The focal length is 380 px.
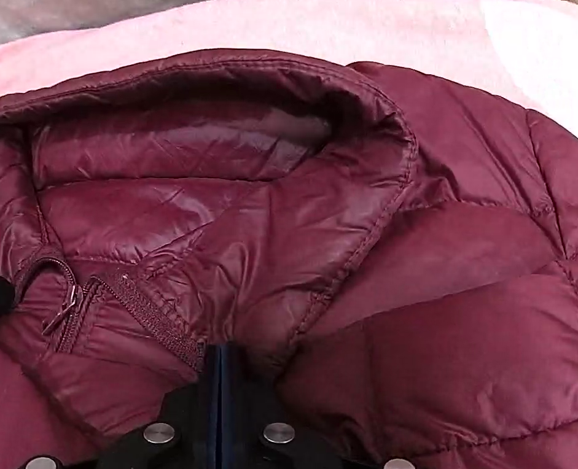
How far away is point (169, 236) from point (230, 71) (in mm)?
73

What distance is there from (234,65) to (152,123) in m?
0.072

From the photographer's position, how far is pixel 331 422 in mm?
96

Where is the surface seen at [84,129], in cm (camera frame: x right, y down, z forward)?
(-10.6, -5.8, 17.6)

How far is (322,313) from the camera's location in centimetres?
11.7

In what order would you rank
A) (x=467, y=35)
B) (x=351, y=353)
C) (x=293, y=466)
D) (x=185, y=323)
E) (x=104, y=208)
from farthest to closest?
(x=467, y=35) > (x=104, y=208) > (x=185, y=323) > (x=351, y=353) > (x=293, y=466)

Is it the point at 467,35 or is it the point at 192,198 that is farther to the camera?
the point at 467,35

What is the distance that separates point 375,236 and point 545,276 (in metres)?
0.059

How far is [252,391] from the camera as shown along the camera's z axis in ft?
0.299

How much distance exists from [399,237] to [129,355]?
0.101 metres

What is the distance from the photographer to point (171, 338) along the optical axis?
0.411 ft

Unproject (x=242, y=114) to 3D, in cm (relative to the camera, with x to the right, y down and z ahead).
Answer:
(-1.9, -5.2, 15.8)

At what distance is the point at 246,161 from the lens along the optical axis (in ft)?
0.544

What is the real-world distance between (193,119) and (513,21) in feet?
0.708

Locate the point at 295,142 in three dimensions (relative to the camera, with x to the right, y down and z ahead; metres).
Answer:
(0.003, -0.039, 0.162)

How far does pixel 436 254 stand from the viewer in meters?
0.115

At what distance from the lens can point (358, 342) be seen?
4.21 inches

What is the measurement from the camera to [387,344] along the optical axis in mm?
102

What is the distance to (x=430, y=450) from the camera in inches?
3.26

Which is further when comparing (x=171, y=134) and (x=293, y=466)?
(x=171, y=134)

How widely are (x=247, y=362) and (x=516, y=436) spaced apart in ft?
0.269

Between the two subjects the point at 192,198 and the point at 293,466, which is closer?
the point at 293,466

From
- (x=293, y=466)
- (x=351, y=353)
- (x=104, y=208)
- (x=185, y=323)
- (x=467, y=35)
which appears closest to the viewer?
(x=293, y=466)
